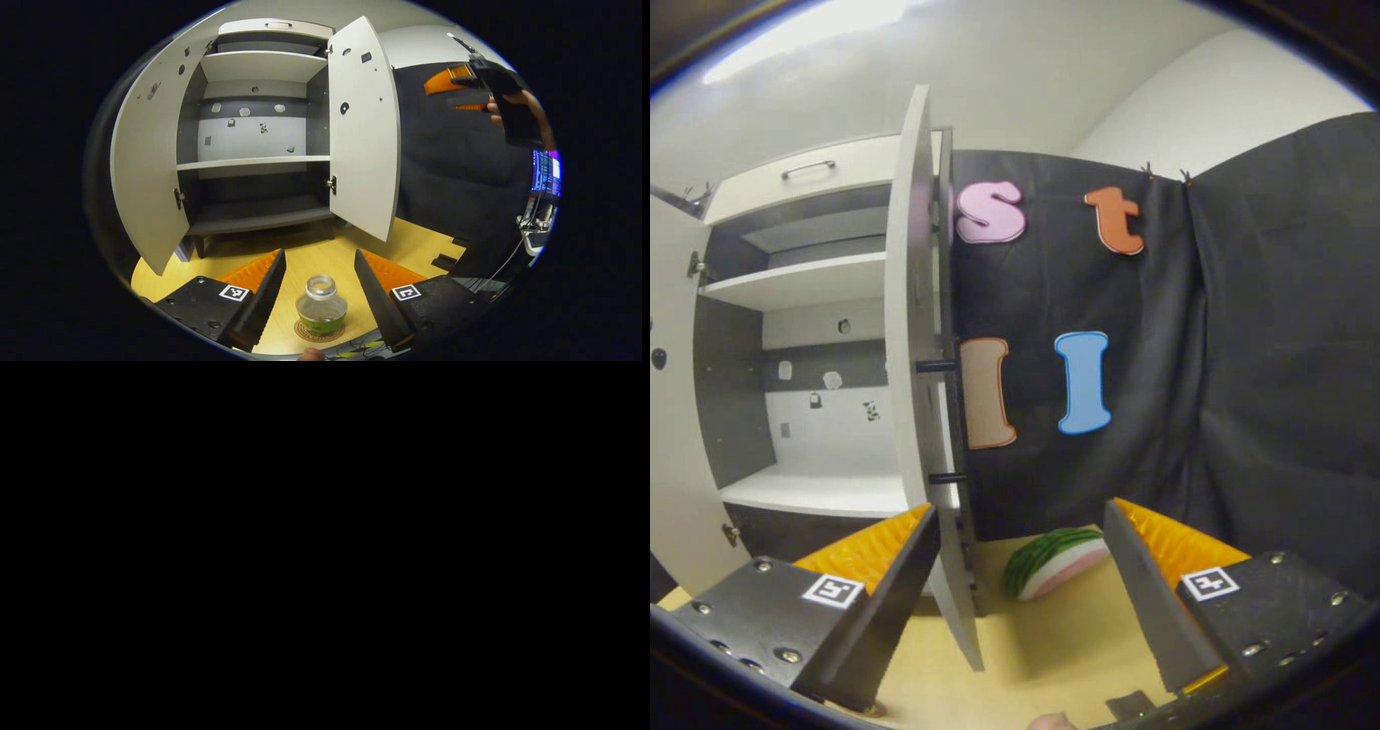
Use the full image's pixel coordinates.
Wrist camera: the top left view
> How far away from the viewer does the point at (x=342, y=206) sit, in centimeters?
The estimated depth of the point at (x=342, y=206) from the camera is 45.1 centimeters.
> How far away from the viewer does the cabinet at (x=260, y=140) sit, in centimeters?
The estimated depth of the cabinet at (x=260, y=140) from the camera is 64.5 centimeters.
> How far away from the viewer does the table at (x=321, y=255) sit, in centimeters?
The estimated depth of the table at (x=321, y=255) from the camera is 46.1 centimeters.
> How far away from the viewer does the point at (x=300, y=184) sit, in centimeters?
The estimated depth of the point at (x=300, y=184) from the camera is 72.5 centimeters.
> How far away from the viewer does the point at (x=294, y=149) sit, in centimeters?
The estimated depth of the point at (x=294, y=149) from the camera is 72.7 centimeters.
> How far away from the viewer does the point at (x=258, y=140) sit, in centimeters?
The estimated depth of the point at (x=258, y=140) from the camera is 64.1 centimeters.
